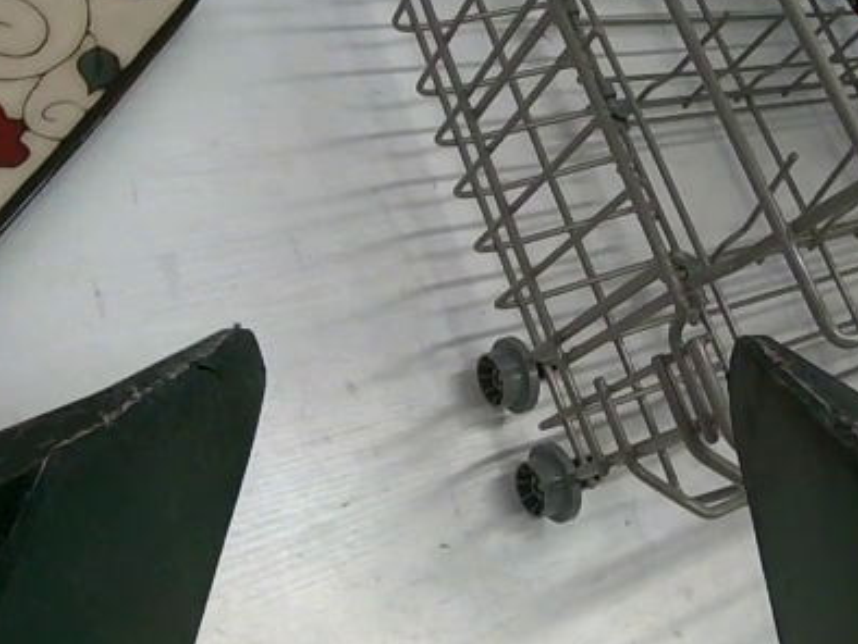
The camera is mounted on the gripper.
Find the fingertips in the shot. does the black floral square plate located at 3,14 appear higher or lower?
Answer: Higher
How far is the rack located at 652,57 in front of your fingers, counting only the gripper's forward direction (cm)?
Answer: 36.5 centimeters
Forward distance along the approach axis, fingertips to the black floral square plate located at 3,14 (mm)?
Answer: 242 millimeters
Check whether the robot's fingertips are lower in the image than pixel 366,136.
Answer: Yes
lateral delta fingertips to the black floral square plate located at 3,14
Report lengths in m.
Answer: Left 0.229 meters
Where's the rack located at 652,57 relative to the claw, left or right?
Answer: Right
